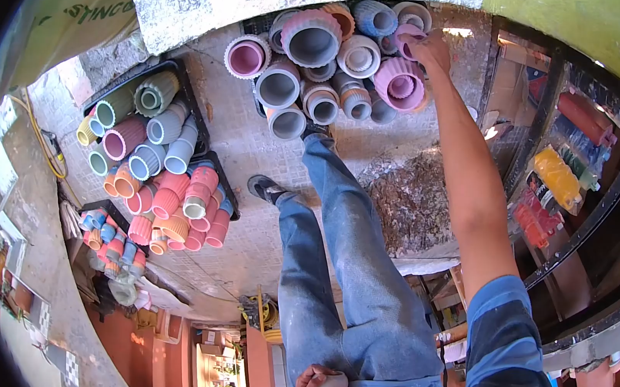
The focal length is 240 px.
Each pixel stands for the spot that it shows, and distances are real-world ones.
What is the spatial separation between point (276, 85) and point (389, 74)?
0.853ft

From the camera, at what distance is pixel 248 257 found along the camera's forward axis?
4.531ft

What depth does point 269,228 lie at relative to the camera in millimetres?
1200

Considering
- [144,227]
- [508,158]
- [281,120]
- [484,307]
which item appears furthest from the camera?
[508,158]

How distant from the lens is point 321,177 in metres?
0.66

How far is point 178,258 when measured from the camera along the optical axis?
1345 millimetres

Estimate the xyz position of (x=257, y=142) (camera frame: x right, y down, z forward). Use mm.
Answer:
(-188, -181, 819)

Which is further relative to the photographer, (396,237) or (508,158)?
(508,158)

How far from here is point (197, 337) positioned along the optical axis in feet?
8.29

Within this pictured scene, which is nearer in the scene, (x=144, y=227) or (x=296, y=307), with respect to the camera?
(x=296, y=307)

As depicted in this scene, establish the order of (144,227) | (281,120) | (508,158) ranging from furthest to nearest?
(508,158) > (144,227) > (281,120)

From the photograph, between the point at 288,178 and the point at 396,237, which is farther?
the point at 288,178

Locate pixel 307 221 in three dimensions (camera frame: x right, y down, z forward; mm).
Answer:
(-11, 98, 830)

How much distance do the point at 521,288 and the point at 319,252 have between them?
634mm

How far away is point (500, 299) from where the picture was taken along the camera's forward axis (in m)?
0.15

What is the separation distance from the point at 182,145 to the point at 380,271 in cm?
61.3

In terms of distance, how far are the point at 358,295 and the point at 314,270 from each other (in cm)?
28.9

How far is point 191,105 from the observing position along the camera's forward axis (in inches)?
25.46

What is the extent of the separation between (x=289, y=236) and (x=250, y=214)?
14.23 inches

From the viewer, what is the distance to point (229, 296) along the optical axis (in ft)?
6.09

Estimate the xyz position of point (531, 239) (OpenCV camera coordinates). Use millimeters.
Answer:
(875, 191, 617)

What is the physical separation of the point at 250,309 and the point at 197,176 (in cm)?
145.8

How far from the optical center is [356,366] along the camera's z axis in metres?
0.39
